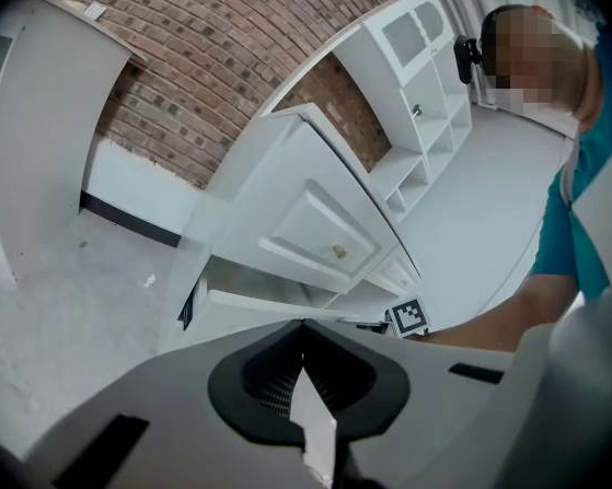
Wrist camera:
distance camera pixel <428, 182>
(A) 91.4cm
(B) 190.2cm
A
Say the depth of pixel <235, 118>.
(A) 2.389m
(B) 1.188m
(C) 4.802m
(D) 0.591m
D
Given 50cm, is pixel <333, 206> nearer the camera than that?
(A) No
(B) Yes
B
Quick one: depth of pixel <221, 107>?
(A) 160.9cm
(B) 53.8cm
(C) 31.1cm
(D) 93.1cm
B
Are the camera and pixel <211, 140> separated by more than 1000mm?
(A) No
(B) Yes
A
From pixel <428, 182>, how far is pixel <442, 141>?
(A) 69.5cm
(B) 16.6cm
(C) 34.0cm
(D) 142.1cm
C
